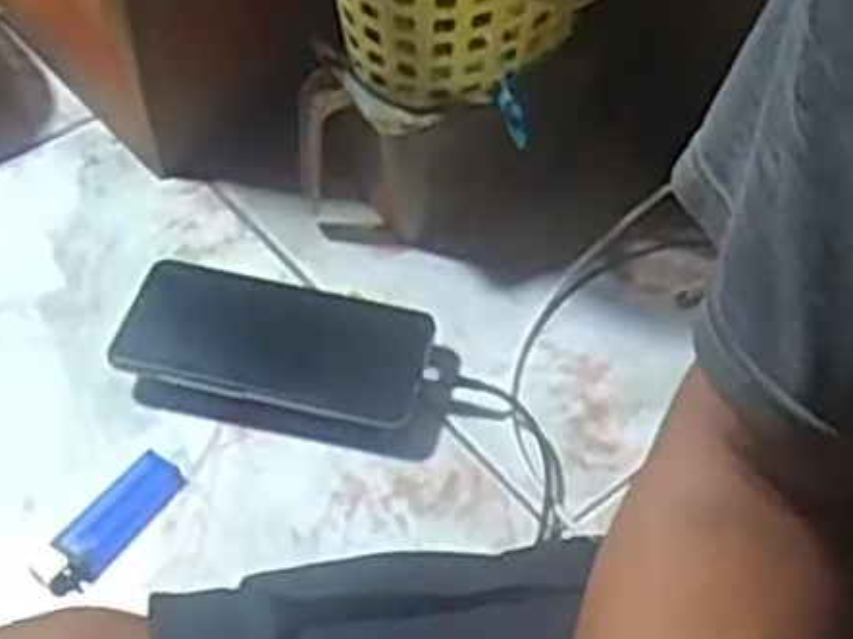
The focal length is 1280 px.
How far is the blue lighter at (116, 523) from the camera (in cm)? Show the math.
Edge pixels: (47, 588), (173, 462)
True span: about 8.5 cm
Span in the image = sqrt((173 - 47)^2 + (588 - 462)^2) = 178 px
Depth = focal length * true span / span in the image = 1280 * 8.5 / 178 = 61.1 cm
